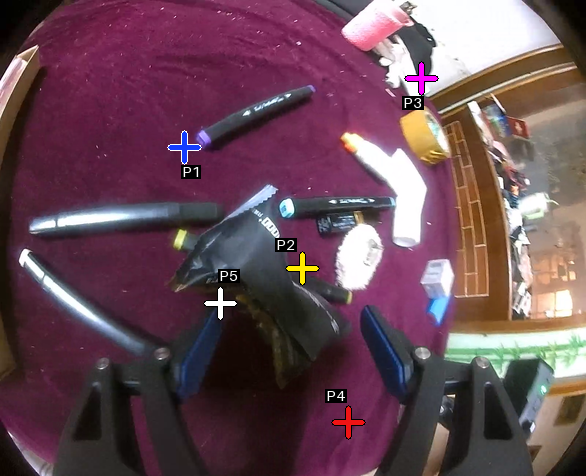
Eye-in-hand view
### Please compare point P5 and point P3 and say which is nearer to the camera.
point P5

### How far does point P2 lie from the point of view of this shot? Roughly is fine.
about 7 in

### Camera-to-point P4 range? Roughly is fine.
about 7 in

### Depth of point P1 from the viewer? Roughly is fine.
about 6 in

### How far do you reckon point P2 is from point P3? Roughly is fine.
about 65 in

